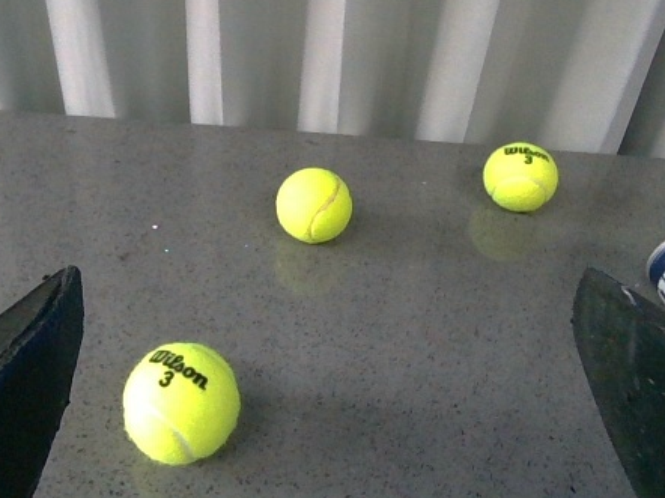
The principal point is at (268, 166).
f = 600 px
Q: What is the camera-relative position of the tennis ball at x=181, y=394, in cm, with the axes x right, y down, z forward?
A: (-4.8, 12.5, 33.0)
